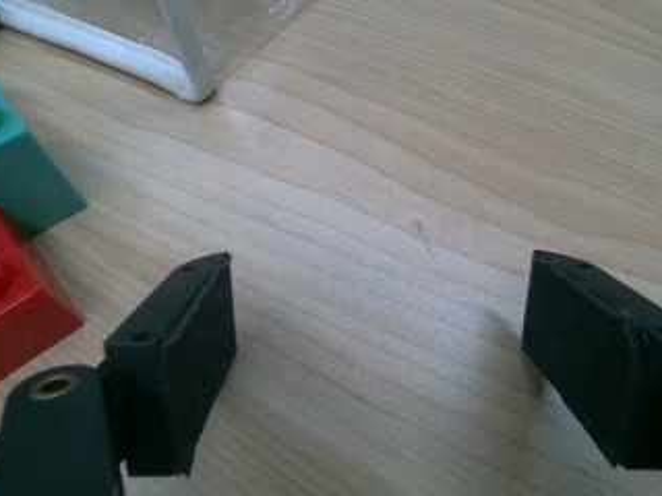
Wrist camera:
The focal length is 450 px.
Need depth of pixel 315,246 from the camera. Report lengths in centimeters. Roughly 11.8cm.
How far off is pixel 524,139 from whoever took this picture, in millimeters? Pixel 524,139 sits about 137mm away.
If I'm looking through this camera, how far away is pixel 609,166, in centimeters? I'd say 13.2cm.
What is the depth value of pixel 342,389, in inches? Maybe 3.9in.
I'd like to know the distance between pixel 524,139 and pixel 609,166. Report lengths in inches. About 1.0in, straight-line.
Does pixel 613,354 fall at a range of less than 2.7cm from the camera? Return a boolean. False
